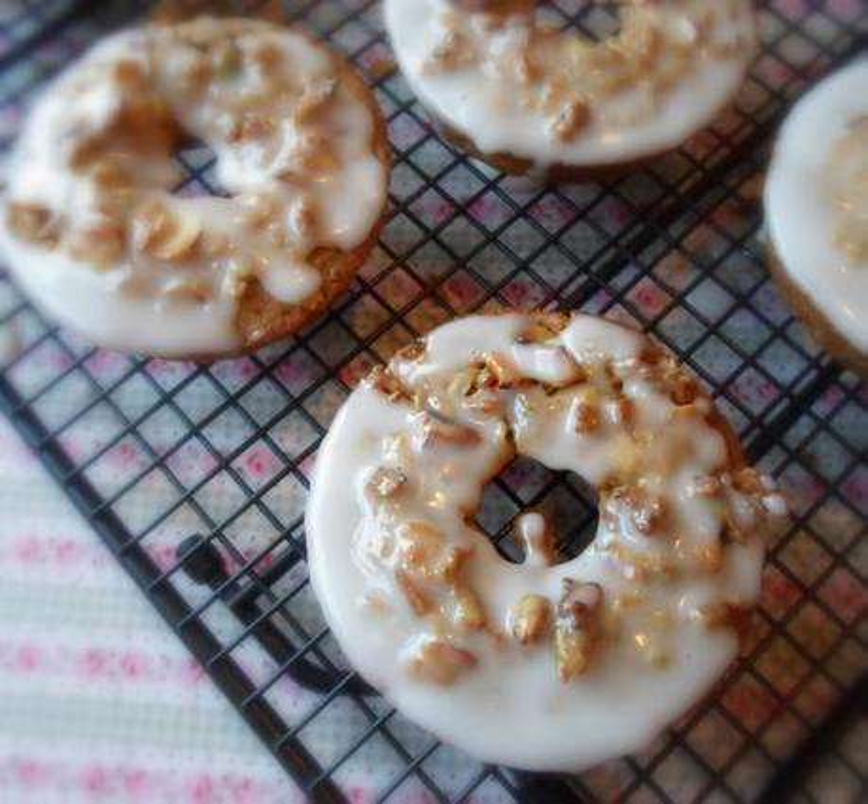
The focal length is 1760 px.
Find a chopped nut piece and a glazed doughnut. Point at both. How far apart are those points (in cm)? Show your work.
Chopped nut piece: pixel (575, 627), depth ≈ 31.0 cm
Glazed doughnut: pixel (538, 610), depth ≈ 31.2 cm
Difference in the image plane ≈ 0.7 cm
Depth difference = 31.2 - 31.0 = 0.2 cm
Total distance = √(difference in the image plane² + depth difference²) = √(0.7² + 0.2²) = 0.7 cm
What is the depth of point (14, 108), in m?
0.40
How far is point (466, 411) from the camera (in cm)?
33.1
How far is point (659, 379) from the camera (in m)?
0.33
